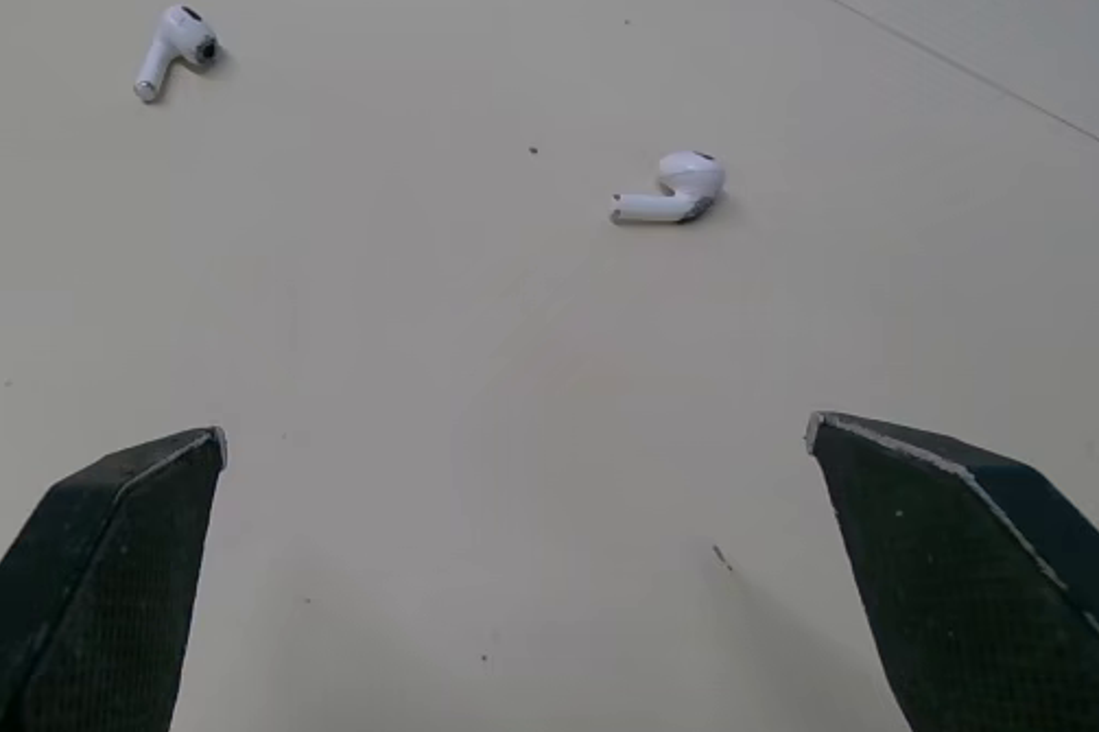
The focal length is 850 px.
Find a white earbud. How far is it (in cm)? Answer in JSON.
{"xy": [691, 175], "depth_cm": 20.6}
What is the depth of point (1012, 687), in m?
0.067
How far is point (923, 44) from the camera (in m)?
0.266
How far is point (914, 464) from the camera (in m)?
0.082
